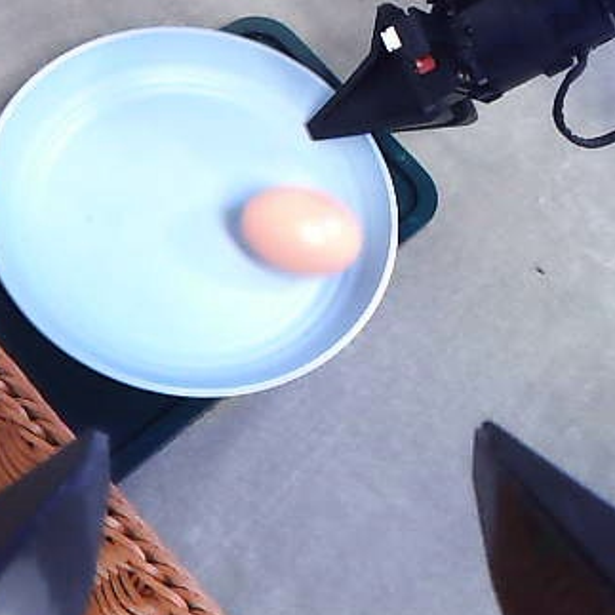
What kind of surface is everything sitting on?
Everything is on a plain grey surface with a few small marks.
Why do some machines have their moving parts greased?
Grease reduces friction, so the parts move smoothly and wear out more slowly.
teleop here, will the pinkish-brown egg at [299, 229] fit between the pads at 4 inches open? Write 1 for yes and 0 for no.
1
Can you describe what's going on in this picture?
A brown egg sits in a round, pale blue dish that rests on something dark green. A black robot gripper reaches over the dish from the upper right, and two dark gripper fingers show at the bottom edges. Part of a brown woven basket is visible at the lower left.
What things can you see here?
Egg, round dish, dark green object, woven basket, robot grippers
